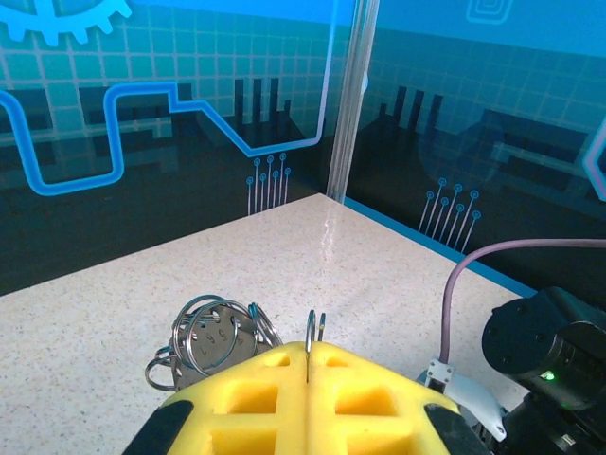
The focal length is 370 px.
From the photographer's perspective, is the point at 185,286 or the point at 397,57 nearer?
the point at 185,286

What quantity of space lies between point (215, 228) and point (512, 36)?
659 millimetres

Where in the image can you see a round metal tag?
(213, 336)

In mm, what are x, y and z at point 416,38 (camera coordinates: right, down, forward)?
(233, -388, 754)

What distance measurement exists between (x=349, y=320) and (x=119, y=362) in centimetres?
33.1

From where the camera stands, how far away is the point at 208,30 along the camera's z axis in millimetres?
608

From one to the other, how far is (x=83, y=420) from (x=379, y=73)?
0.82m

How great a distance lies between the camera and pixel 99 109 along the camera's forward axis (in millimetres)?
543

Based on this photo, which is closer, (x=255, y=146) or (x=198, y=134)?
(x=198, y=134)

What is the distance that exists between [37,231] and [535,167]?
2.754 ft

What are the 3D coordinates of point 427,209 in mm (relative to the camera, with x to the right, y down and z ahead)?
(287, -41, 847)

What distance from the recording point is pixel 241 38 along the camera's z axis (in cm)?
65.3

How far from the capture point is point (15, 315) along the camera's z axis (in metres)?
0.52

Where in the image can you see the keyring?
[315, 327]

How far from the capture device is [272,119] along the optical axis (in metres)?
0.78

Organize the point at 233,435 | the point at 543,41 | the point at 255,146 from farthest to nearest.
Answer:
the point at 255,146, the point at 543,41, the point at 233,435

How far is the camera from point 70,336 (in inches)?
19.60

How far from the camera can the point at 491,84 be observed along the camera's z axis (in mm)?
677

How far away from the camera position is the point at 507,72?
2.142 feet
